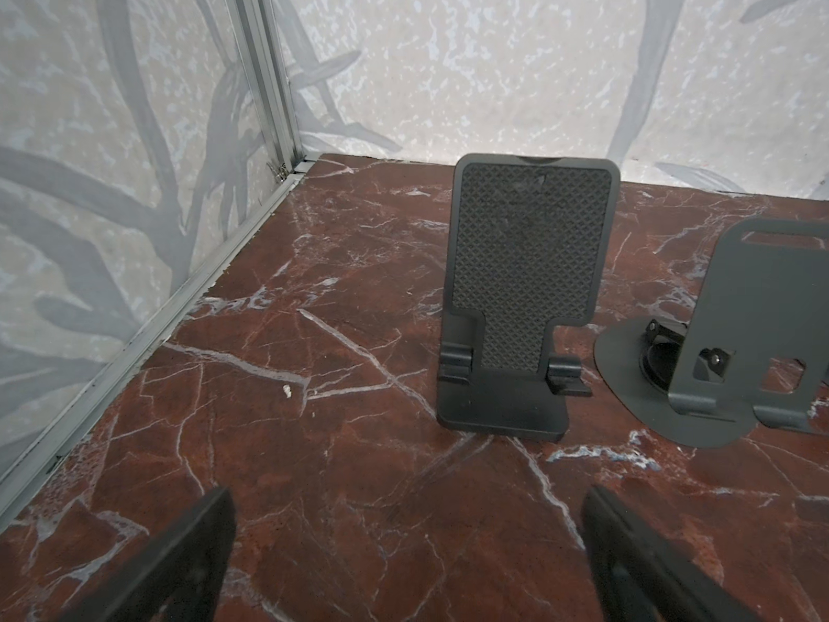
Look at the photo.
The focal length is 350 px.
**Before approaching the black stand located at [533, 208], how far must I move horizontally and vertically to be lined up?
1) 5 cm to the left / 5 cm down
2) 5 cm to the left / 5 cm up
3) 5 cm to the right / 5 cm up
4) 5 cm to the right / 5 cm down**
3

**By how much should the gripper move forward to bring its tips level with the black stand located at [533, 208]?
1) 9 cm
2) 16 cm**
1

